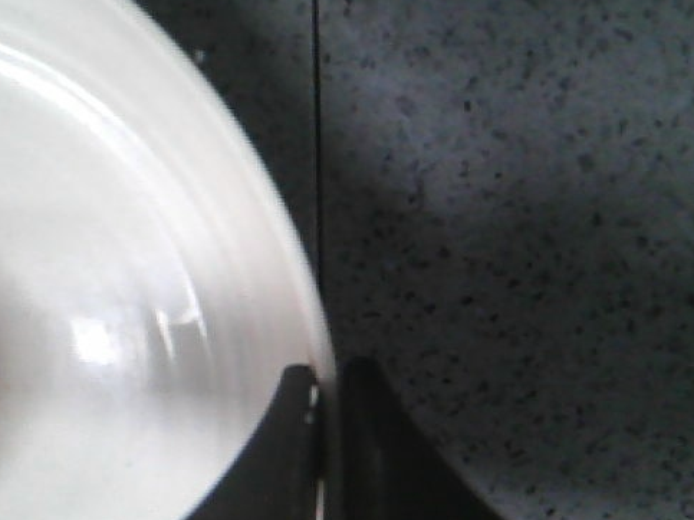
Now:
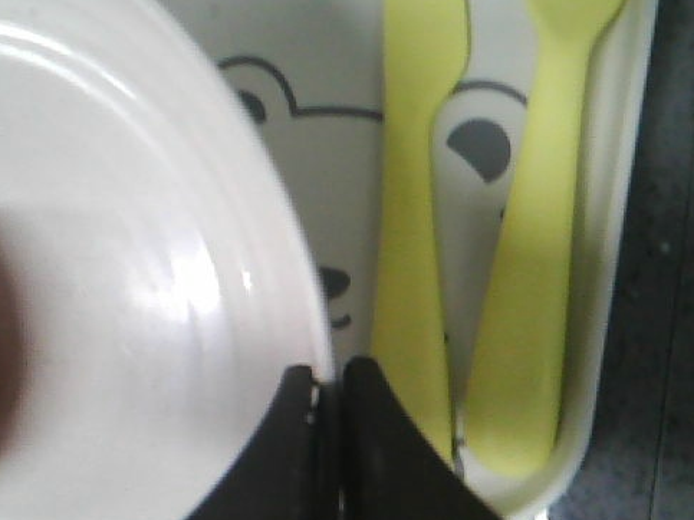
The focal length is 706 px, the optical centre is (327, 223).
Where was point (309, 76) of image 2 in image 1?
out of view
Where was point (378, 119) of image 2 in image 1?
out of view
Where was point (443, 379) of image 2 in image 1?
out of view
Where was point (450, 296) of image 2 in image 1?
out of view
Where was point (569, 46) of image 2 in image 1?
out of view
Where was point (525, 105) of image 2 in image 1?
out of view
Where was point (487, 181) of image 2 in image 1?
out of view
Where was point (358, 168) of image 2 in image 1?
out of view
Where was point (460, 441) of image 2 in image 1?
out of view
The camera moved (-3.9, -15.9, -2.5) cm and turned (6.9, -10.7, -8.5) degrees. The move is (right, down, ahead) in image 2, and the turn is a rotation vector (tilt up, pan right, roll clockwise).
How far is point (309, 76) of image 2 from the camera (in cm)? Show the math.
Same point in image 1: out of view, so can't triangulate
Estimated depth ≈ 20.2 cm
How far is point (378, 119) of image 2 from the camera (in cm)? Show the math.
Same point in image 1: out of view, so can't triangulate
Estimated depth ≈ 19.4 cm
